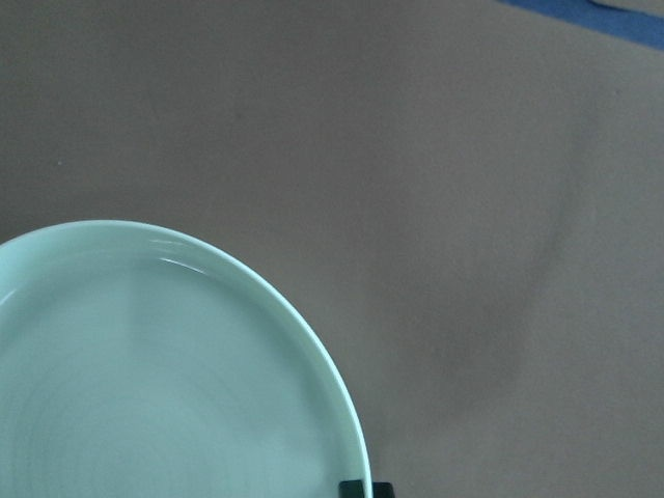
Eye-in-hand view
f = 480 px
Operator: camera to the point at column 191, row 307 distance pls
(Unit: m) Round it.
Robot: 0.18 meters
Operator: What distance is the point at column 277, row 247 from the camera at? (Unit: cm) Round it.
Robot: 17 centimeters
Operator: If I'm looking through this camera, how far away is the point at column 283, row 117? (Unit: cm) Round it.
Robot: 17 centimeters
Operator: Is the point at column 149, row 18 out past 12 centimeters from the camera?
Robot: yes
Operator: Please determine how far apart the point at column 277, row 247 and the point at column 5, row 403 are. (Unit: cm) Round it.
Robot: 12 centimeters
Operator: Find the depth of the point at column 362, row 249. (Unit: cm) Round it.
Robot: 17 centimeters
